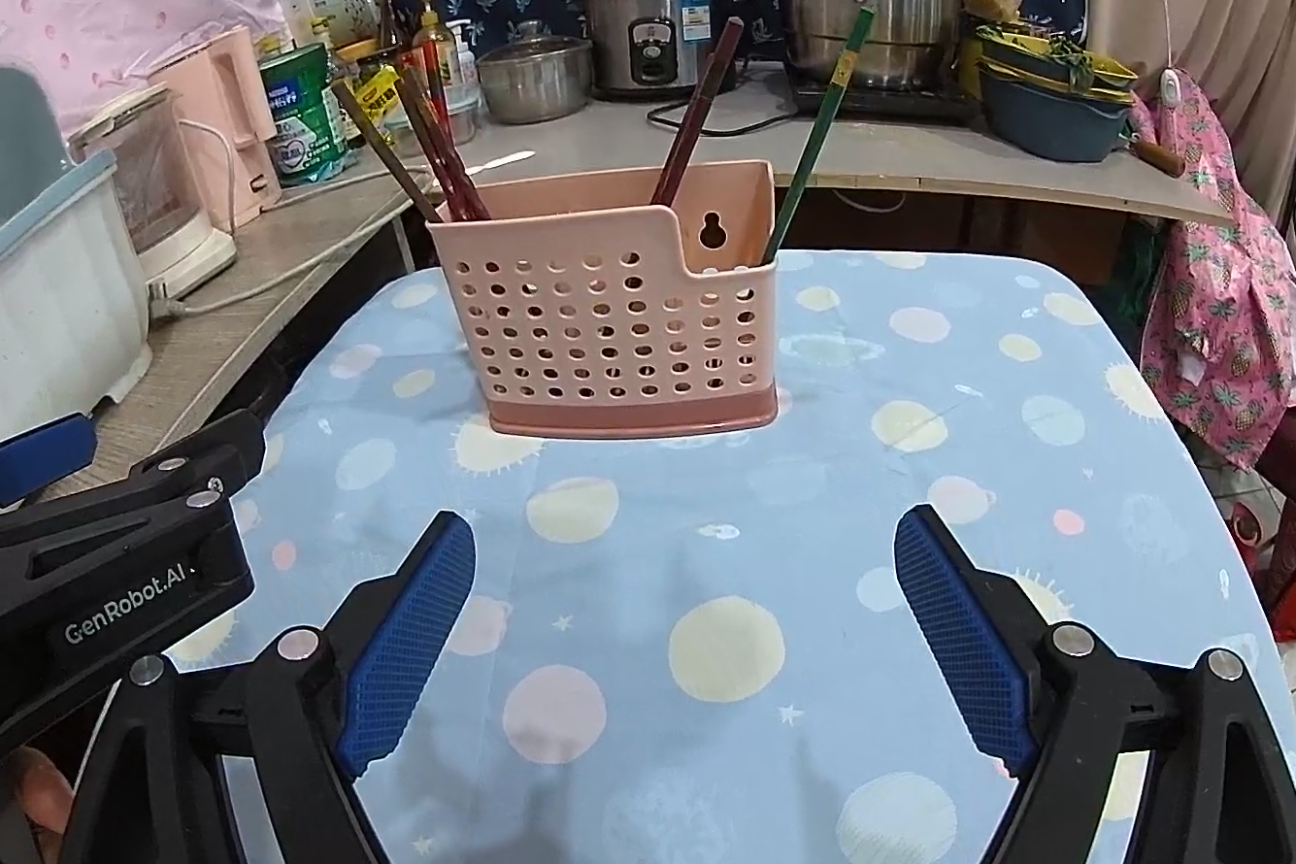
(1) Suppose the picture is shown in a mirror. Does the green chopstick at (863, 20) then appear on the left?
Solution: yes
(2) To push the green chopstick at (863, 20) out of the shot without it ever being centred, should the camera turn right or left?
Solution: left
